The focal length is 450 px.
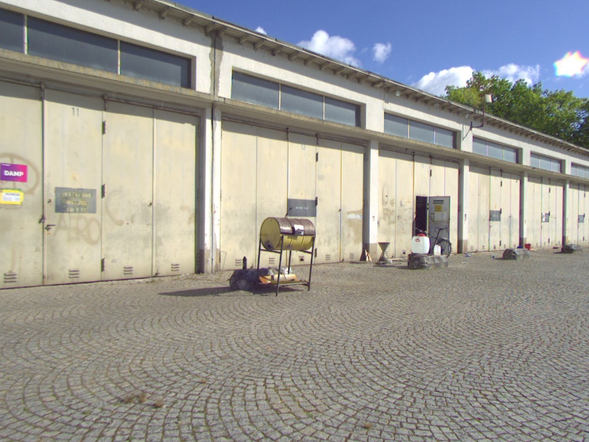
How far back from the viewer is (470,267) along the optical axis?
512 inches

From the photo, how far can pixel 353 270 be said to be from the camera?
11.9 m

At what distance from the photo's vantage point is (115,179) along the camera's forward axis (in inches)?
355

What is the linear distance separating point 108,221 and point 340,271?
5.61 metres

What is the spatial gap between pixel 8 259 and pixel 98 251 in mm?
1589

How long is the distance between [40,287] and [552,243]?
992 inches

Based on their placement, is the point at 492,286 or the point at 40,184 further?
the point at 492,286

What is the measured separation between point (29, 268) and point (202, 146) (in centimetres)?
438

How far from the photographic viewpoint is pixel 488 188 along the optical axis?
2001 cm

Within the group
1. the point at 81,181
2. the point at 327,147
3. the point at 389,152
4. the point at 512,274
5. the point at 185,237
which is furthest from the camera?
the point at 389,152

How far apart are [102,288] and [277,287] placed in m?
3.24

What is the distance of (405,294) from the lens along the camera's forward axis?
830 cm

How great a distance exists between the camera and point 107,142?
8907 millimetres

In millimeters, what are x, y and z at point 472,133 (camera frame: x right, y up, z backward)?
(7265, 3431, -18630)

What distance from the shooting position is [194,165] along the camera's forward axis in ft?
33.6

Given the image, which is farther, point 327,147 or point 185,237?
point 327,147

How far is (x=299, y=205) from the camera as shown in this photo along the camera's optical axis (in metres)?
12.4

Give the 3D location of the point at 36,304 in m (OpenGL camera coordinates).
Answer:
(-3.90, -1.21, -6.66)

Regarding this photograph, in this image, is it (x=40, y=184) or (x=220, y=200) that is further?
(x=220, y=200)

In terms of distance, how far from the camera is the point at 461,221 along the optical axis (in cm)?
1844

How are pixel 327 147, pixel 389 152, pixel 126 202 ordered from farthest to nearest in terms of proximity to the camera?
pixel 389 152
pixel 327 147
pixel 126 202

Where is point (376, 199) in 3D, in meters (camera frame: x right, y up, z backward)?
(2.61, 0.65, -14.50)

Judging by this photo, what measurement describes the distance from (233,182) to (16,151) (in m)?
4.69
